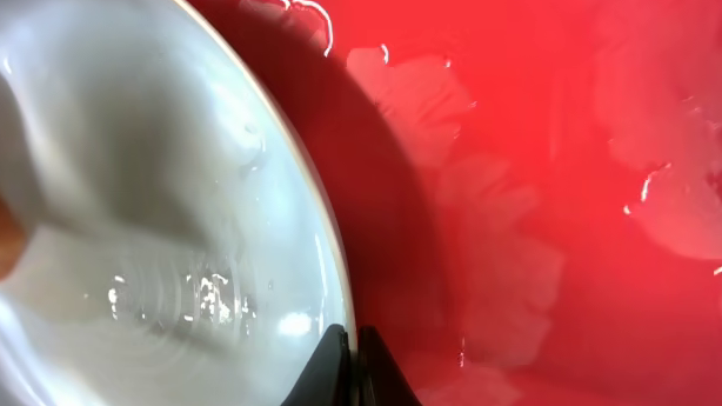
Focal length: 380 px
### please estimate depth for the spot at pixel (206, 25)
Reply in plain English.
Roughly 9.4cm.

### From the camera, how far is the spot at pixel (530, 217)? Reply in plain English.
Roughly 8.7cm.

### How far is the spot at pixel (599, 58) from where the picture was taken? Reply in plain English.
Around 7.8cm.

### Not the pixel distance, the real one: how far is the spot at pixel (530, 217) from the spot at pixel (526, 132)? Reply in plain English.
Best guess: 1.9cm.

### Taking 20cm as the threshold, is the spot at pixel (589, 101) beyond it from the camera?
no

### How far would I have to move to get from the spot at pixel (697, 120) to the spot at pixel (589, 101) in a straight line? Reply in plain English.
My estimate is 1.9cm.

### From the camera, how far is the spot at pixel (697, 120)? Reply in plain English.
I'd say 7.5cm.

